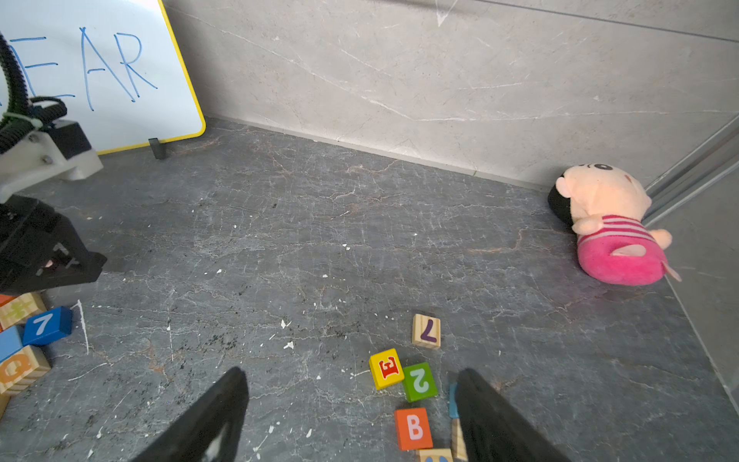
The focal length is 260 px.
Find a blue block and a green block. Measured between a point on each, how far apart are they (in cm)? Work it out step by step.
Blue block: at (50, 326), depth ≈ 27.2 cm
Green block: at (419, 384), depth ≈ 26.7 cm
Gap in the image plane ≈ 39.2 cm
Depth gap = 27.2 - 26.7 = 0.5 cm
Straight-line distance = √(gap in the image plane² + depth gap²) = √(39.2² + 0.5²) = 39.2 cm
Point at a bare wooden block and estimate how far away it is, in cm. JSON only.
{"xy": [427, 326], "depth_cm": 30.3}
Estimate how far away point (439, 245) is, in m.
0.388
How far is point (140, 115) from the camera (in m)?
0.419
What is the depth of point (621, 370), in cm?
30.5
